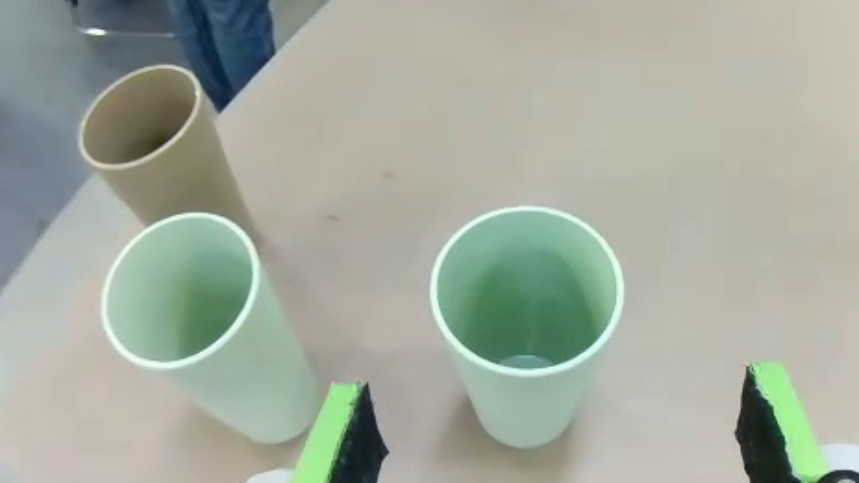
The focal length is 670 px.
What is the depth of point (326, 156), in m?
0.560
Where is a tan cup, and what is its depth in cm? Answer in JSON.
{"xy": [149, 130], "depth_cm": 42.4}
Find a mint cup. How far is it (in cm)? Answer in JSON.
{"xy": [528, 284], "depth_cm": 36.5}
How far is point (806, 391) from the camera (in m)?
0.419
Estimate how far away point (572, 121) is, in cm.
57.3
